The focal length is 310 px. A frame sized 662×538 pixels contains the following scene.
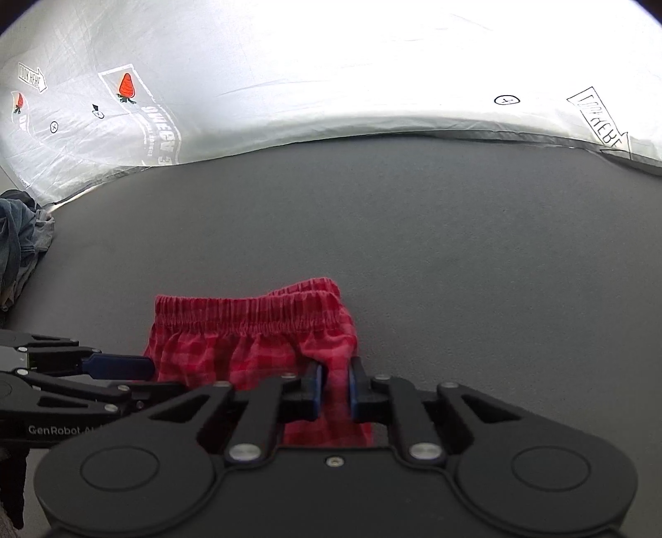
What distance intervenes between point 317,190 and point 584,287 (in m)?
0.25

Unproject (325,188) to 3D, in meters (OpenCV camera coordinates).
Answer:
(-0.013, -0.093, 0.287)

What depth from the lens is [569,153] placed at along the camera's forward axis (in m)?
0.25

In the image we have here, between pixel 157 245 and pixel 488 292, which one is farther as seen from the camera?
pixel 157 245

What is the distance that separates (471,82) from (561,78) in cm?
10.0

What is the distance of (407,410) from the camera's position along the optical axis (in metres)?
0.07

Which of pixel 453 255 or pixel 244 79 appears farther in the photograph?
pixel 244 79

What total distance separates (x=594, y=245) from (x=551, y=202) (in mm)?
58

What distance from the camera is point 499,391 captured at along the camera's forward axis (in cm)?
15.0

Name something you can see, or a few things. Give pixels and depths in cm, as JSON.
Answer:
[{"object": "white printed sheet", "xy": [331, 82], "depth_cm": 27.1}]

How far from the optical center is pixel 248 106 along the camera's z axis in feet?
1.03

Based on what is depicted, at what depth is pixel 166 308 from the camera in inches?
6.80

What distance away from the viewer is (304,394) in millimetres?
94

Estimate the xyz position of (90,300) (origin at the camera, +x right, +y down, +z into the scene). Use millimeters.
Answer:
(-293, 18, 278)

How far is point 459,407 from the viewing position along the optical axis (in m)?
0.07

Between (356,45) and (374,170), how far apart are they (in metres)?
0.13

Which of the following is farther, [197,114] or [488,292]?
[197,114]

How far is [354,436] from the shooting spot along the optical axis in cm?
12.9
